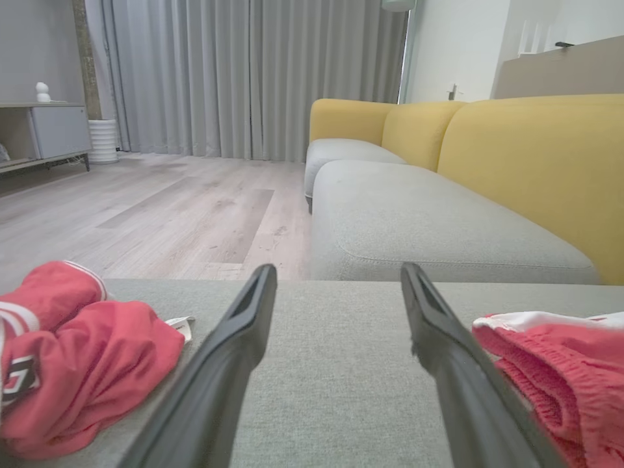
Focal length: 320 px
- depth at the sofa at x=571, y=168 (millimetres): 732
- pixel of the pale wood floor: x=116, y=215
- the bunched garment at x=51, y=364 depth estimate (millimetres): 169
